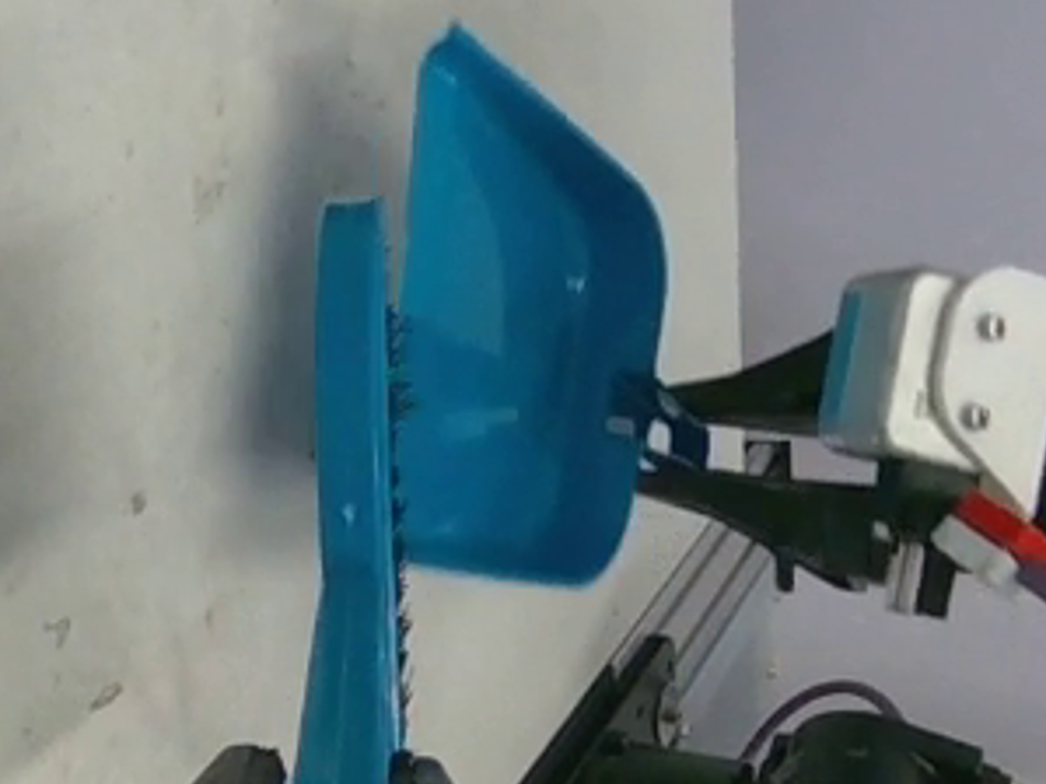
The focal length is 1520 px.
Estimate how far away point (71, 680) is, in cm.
33.3
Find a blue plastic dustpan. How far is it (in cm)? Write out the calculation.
Pixel: (536, 246)
Edges: (503, 579), (550, 101)
Span in pixels = √((550 − 503)² + (579 − 101)²) = 480 px
Real span ≈ 12.7 cm
Depth = focal length × real span ÷ span in pixels = 1520 × 12.7 ÷ 480 = 40.2 cm
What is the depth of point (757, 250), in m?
0.79
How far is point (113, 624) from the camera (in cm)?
34.5
